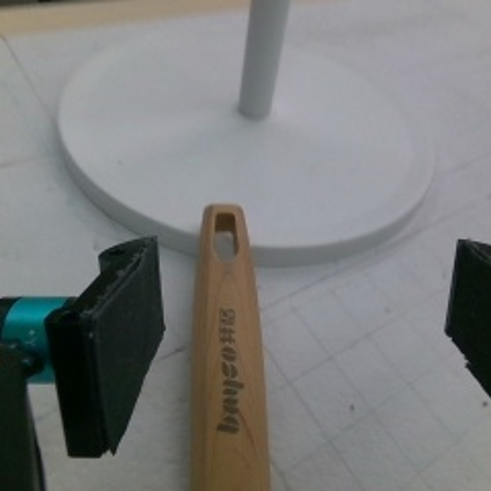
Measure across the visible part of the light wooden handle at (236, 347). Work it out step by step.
Actual span ≈ 2.1 cm
Endpoints: (193, 347), (260, 347)
Apparent span = 260 - 193 = 67 px
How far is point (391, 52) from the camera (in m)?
0.352
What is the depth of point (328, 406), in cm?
15.1
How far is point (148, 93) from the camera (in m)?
0.245
